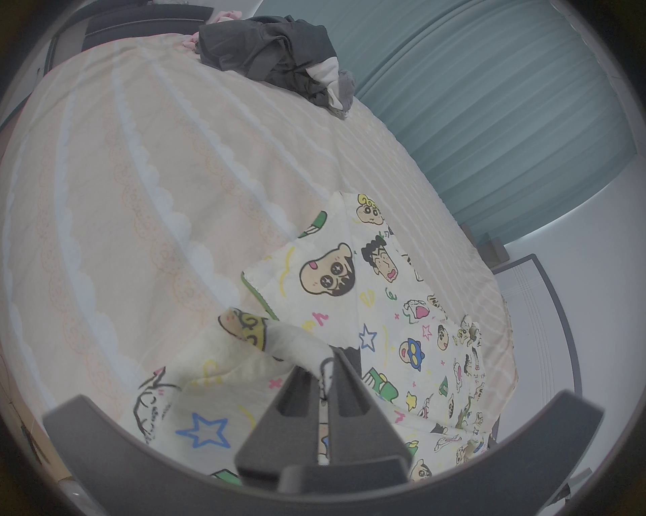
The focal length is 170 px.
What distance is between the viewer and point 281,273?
123mm

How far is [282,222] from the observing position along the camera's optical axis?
15.4cm

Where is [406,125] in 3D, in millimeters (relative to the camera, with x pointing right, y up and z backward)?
(620, 983, -1029)

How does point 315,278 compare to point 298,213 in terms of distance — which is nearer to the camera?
point 315,278

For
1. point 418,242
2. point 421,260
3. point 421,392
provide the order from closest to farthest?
point 421,392
point 421,260
point 418,242

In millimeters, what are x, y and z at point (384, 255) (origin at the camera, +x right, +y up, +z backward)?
(78, 3, -216)

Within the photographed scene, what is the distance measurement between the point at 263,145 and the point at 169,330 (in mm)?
206

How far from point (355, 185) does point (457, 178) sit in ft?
4.473

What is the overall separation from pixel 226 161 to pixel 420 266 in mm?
337

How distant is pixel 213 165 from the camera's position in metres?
0.133

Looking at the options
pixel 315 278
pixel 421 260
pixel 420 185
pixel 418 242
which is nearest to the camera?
pixel 315 278

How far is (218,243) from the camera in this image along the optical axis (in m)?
0.113

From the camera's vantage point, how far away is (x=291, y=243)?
0.472ft

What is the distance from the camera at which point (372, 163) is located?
37.9 cm

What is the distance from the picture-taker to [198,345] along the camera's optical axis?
0.265 ft

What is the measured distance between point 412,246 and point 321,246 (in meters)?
0.238

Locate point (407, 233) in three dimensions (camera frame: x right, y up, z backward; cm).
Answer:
(16.4, 4.8, -31.9)

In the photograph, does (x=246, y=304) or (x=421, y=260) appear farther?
(x=421, y=260)

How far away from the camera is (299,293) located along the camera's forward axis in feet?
0.392

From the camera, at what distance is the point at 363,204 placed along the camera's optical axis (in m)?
0.231

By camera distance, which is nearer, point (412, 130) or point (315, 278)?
point (315, 278)

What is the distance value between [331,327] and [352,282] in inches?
1.59

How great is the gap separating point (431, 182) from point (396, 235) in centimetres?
131.1
